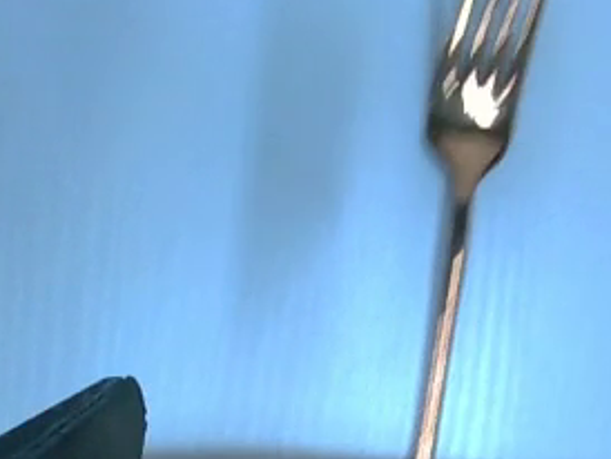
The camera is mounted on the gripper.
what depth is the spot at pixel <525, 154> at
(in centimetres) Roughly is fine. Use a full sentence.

From the viewpoint of this photo, the spot at pixel <525, 154> is 22 cm away.

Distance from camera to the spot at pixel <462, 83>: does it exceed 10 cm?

Yep

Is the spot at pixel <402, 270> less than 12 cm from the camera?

Nope

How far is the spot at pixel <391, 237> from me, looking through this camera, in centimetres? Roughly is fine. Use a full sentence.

In this image, the depth of the spot at pixel <391, 237> is roughly 22 cm.

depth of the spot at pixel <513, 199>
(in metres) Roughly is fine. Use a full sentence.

The camera sees the spot at pixel <513, 199> at a depth of 0.22 m.

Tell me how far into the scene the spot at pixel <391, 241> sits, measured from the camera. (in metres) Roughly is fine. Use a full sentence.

The distance from the camera to the spot at pixel <391, 241> is 0.22 m.

